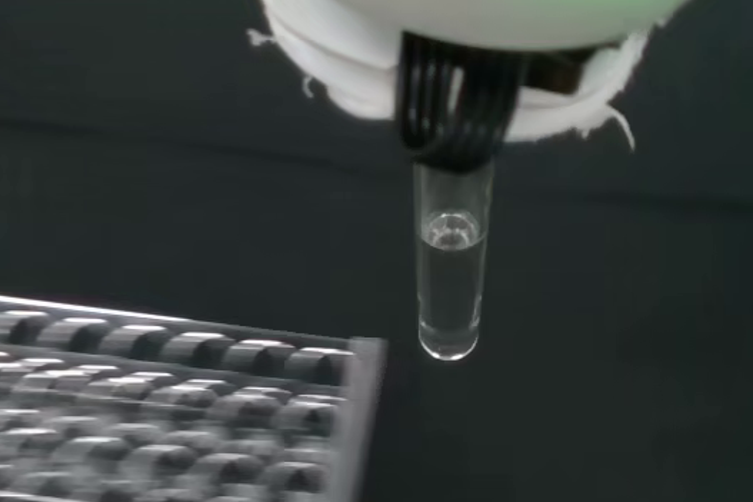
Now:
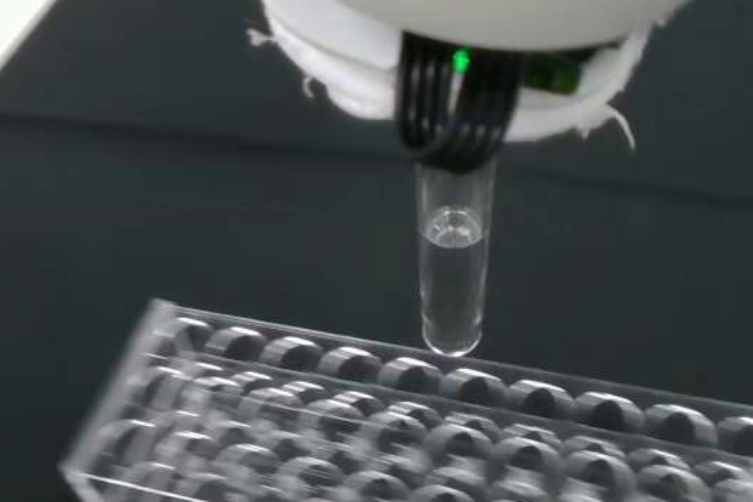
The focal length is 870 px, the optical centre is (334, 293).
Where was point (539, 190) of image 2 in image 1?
[188, 159]
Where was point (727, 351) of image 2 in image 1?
[339, 299]
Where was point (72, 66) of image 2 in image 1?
out of view
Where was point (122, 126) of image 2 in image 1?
out of view
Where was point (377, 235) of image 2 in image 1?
[23, 201]
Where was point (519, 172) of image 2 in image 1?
[172, 141]
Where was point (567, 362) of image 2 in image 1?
[195, 315]
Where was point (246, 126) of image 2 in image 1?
out of view
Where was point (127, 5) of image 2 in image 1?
out of view
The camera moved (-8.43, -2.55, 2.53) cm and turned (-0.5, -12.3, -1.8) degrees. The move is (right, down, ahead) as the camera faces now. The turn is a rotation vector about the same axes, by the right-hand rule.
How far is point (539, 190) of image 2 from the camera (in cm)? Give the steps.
Same point in image 1: (188, 159)
Lens distortion: small
With the camera's turn undone = (188, 159) rotated by (0.5, 12.3, 1.8) degrees = (380, 151)
Parallax in x = 380 − 539 = -159 px
Pixels from centre = 380 − 334 = 46 px
Depth = (focal length × move right − pixels from centre × move ahead) ÷ parallax = (870 × (-8.43) − 46 × 2.53) ÷ (-159) = (-7334.1 − 116.38) ÷ (-159) = -7450.48 ÷ (-159) = 46.9 cm
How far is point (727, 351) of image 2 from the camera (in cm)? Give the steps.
Same point in image 1: (339, 299)
Lens distortion: small
With the camera's turn undone = (339, 299) rotated by (0.5, 12.3, 1.8) degrees = (529, 295)
Parallax in x = 529 − 727 = -198 px
Pixels from centre = 529 − 334 = 195 px
Depth = (focal length × move right − pixels from centre × move ahead) ÷ parallax = (870 × (-8.43) − 195 × 2.53) ÷ (-198) = (-7334.1 − 493.35) ÷ (-198) = -7827.45 ÷ (-198) = 39.5 cm
